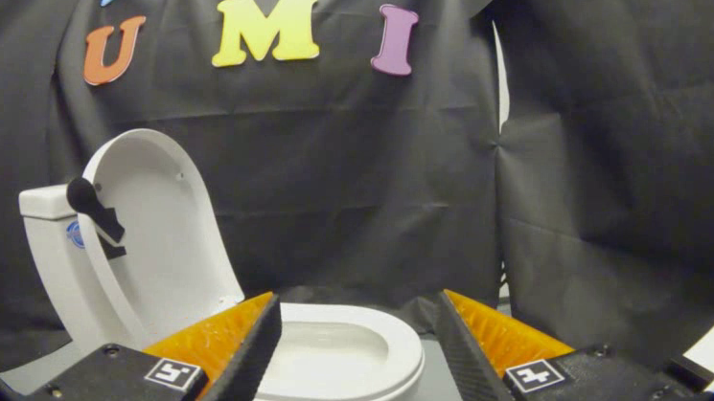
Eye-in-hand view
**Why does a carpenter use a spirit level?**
A carpenter uses it to check whether a surface is perfectly horizontal or vertical.

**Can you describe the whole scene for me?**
A white toilet with its lid up stands in front of wrinkled black sheeting, and colorful letters are fixed along the top of the backdrop. Your two gripper fingers, black with orange parts and square black-and-white markers, reach in from the bottom of the view.

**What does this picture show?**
It shows a white toilet with its lid raised in front of a black sheet decorated with colorful letters, seen between the two fingers of your gripper.

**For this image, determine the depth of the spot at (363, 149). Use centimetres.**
103.4 centimetres

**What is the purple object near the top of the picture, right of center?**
It is a purple letter I stuck on the black backdrop.

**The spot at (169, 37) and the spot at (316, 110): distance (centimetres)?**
68.7 centimetres

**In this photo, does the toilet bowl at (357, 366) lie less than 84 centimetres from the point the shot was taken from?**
Yes

